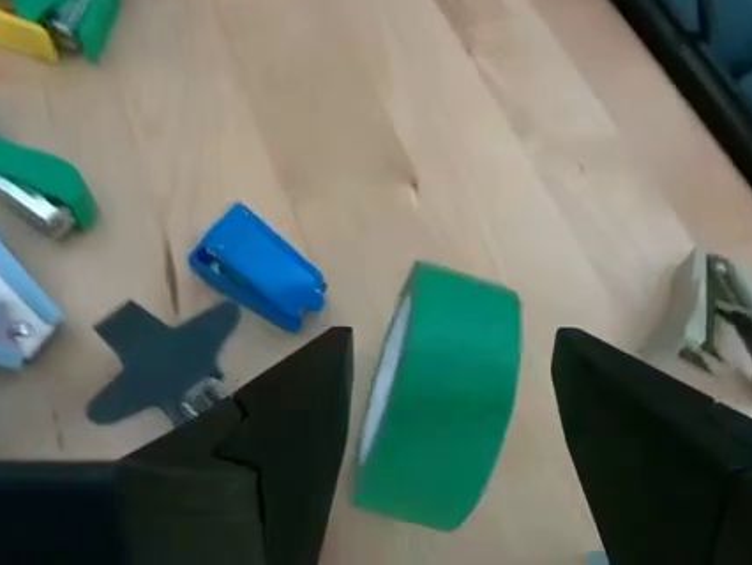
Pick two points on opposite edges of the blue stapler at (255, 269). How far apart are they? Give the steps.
Real size ≈ 3.4 cm
Edge pixels: (210, 230), (304, 313)
Size in the image = sqrt((304 - 210)^2 + (313 - 230)^2) = 125 px
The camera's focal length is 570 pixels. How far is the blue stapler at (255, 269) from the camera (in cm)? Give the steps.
Distance = focal length * real size / size in the image = 570 * 3.4 / 125 = 15.5 cm
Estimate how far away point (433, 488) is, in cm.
11.2
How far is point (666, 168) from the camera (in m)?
0.221
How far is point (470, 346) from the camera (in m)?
0.111
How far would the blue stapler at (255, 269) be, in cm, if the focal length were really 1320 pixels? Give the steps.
Distance = focal length * real size / size in the image = 1320 * 3.4 / 125 = 35.9 cm
